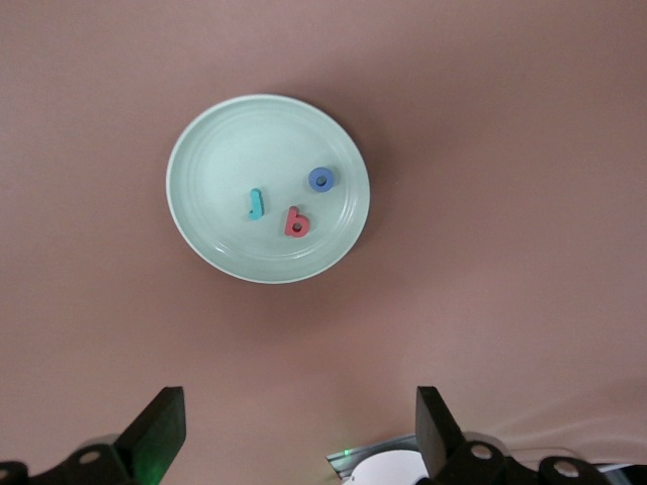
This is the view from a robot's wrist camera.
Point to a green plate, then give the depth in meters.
(x=223, y=163), 0.387 m
